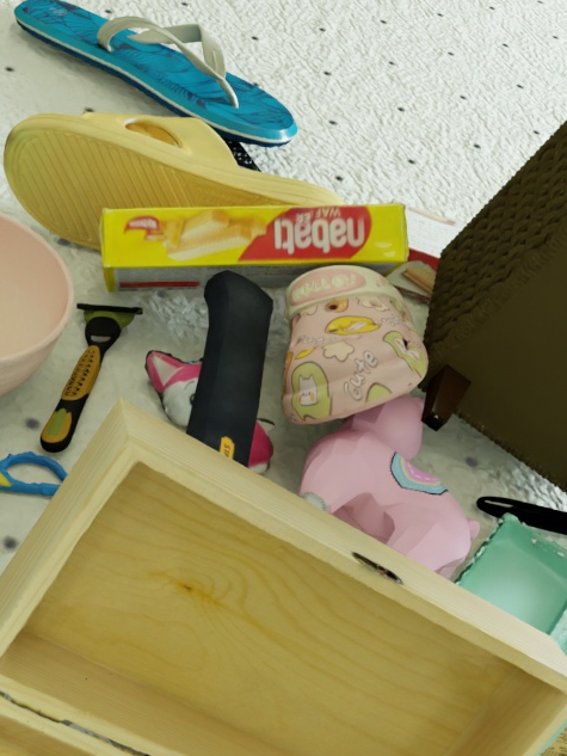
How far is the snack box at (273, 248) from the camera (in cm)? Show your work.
Edges: (100, 250), (407, 241)
Real size across the line of sight: about 21.0 cm
Apparent size = sqrt((407 - 100)^2 + (250 - 241)^2) = 307 px
Focal length: about 1100 px
Depth = focal length * real size / apparent size = 1100 * 21.0 / 307 = 75.2 cm
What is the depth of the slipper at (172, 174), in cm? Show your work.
Edges: (12, 193), (337, 195)
Real size across the line of sight: about 24.0 cm
Apparent size = sqrt((337 - 12)^2 + (195 - 193)^2) = 325 px
Depth = focal length * real size / apparent size = 1100 * 24.0 / 325 = 81.2 cm
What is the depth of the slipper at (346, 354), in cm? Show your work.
Edges: (341, 264), (340, 419)
Real size across the line of sight: about 10.1 cm
Apparent size = sqrt((341 - 340)^2 + (419 - 264)^2) = 155 px
Depth = focal length * real size / apparent size = 1100 * 10.1 / 155 = 71.7 cm
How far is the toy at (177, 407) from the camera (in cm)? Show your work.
Edges: (146, 354), (266, 470)
Real size across the line of sight: about 10.7 cm
Apparent size = sqrt((266 - 146)^2 + (470 - 354)^2) = 167 px
Depth = focal length * real size / apparent size = 1100 * 10.7 / 167 = 70.5 cm
